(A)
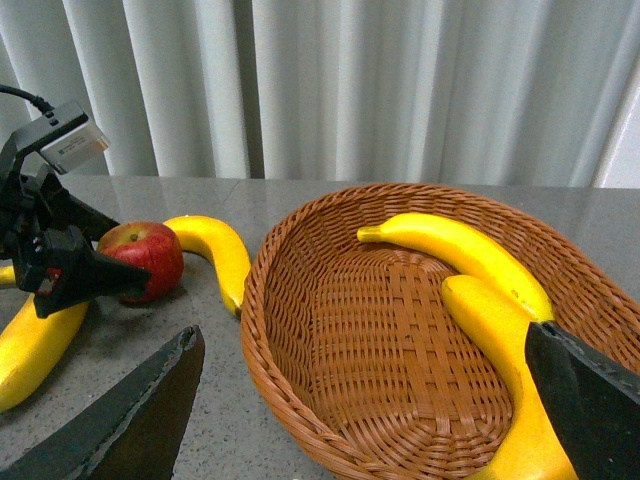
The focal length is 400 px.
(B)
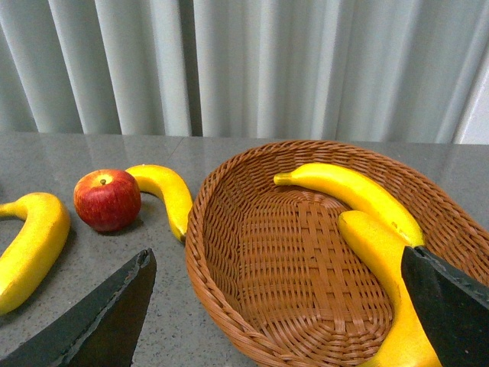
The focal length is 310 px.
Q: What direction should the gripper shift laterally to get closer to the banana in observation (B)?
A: left
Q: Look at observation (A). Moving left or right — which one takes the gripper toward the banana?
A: right
